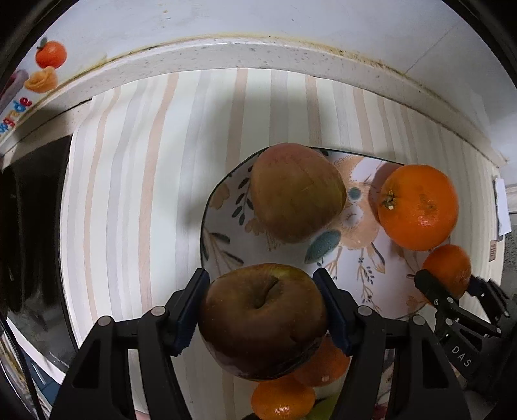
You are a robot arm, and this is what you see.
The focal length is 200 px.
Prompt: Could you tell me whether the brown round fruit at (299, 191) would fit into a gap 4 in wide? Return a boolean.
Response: true

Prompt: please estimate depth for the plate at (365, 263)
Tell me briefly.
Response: Estimated at 6.6 in.

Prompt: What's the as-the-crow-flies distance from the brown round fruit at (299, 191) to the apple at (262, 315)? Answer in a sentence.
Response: I get 2.6 in.

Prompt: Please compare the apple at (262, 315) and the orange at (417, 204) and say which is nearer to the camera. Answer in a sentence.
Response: The apple is closer to the camera.

